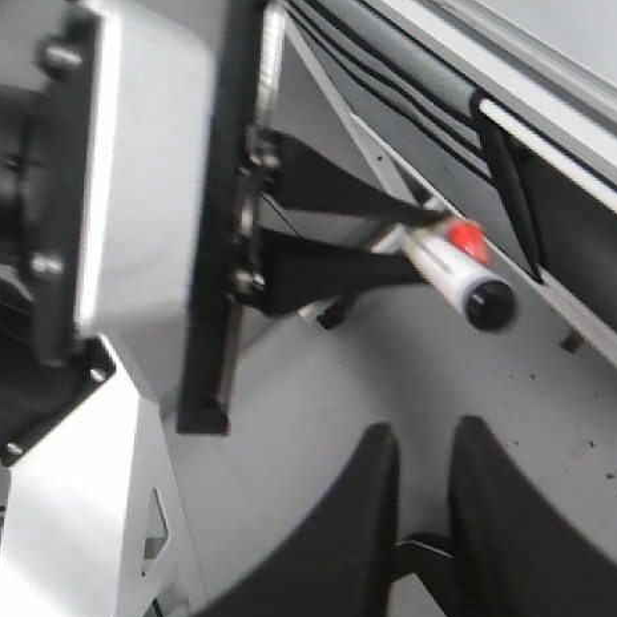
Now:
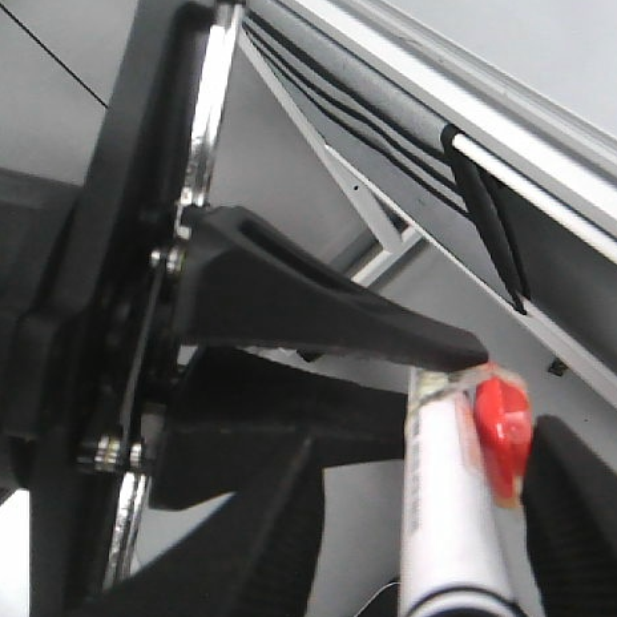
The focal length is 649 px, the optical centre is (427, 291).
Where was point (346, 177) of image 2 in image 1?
[371, 147]
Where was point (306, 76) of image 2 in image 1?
[339, 42]
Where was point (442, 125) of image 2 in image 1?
[471, 90]
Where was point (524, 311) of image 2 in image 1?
[541, 281]
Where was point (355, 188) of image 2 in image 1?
[379, 158]
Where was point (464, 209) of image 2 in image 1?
[488, 175]
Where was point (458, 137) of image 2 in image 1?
[485, 102]
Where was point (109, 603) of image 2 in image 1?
on the gripper
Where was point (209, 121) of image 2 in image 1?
moved
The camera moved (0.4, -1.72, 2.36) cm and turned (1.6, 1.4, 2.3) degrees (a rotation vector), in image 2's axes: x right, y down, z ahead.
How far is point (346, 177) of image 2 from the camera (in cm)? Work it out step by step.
In image 1: (371, 147)
Lens distortion: small
Corrected for the turn = (371, 147) rotated by (-1.6, -1.4, -2.3) degrees = (350, 168)
Disparity in y = 168 - 177 = -9 px, too small to triangulate
Depth: about 98.9 cm
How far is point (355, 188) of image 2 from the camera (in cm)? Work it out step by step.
In image 1: (379, 158)
Lens distortion: small
Corrected for the turn = (379, 158) rotated by (-1.6, -1.4, -2.3) degrees = (358, 179)
Disparity in y = 179 - 188 = -9 px, too small to triangulate
Depth: about 101.7 cm
